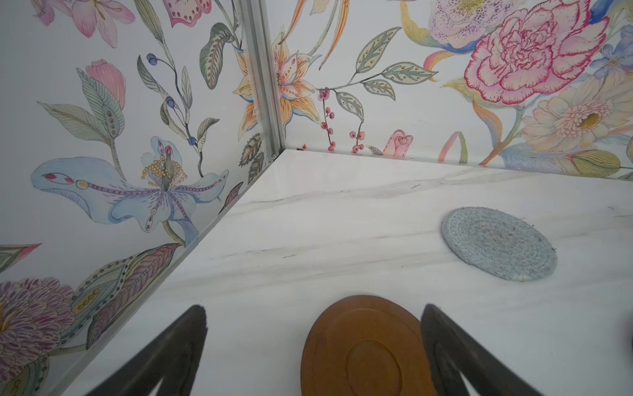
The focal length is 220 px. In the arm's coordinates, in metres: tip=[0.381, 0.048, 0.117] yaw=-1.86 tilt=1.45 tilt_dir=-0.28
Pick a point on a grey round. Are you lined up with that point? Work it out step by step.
Grey round: pixel (491, 238)
Spot straight below the gripper: below the picture
Error right in the picture ~ 0.206 m
Error up in the picture ~ 0.139 m
Picture right, in the arm's axes = (cos(yaw), sin(yaw)) = (cos(-1.86), sin(-1.86)) = (-0.285, -0.958)
Picture up, in the arm's axes = (-sin(yaw), cos(yaw)) = (0.958, -0.285)
Move = error right * picture right + error up * picture up = 0.206 * (-0.285, -0.958) + 0.139 * (0.958, -0.285) = (0.074, -0.237) m
New position = tip + move = (0.381, 0.048) + (0.074, -0.237) = (0.455, -0.189) m
Distance to move = sqrt(0.074**2 + (-0.237)**2) = 0.248 m
Lined up (within 0.02 m)? 0.248 >= 0.02, so no
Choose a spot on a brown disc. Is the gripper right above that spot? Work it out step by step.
Brown disc: pixel (363, 356)
Spot straight below the gripper: below the picture
Error right in the picture ~ 0.033 m
Error up in the picture ~ 0.028 m
Picture right, in the arm's axes = (cos(yaw), sin(yaw)) = (cos(-1.86), sin(-1.86)) = (-0.285, -0.958)
Picture up, in the arm's axes = (-sin(yaw), cos(yaw)) = (0.958, -0.285)
Move = error right * picture right + error up * picture up = 0.033 * (-0.285, -0.958) + 0.028 * (0.958, -0.285) = (0.017, -0.040) m
New position = tip + move = (0.381, 0.048) + (0.017, -0.040) = (0.398, 0.008) m
Distance to move = sqrt(0.017**2 + (-0.040)**2) = 0.043 m
Lined up (within 0.02 m)? 0.043 >= 0.02, so no
